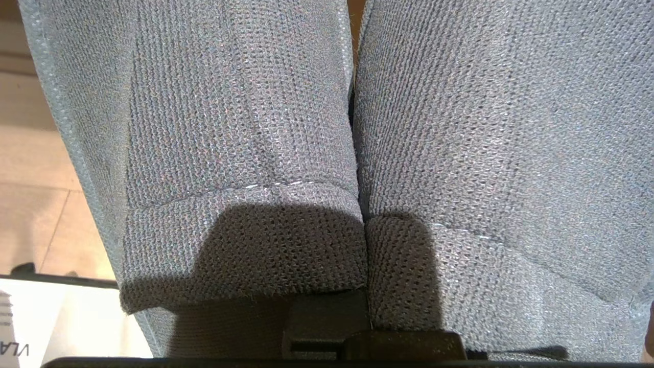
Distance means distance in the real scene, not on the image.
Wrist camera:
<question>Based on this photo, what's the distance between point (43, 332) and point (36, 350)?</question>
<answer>Approximately 0.018 meters.</answer>
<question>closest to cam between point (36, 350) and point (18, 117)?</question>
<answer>The closer one is point (36, 350).</answer>
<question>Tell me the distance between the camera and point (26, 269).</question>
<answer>0.603 meters.</answer>
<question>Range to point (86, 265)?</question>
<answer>Around 0.611 meters.</answer>
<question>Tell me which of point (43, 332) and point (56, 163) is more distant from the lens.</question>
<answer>Point (56, 163) lies farther out.</answer>
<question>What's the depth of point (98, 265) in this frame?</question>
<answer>0.613 meters, roughly.</answer>
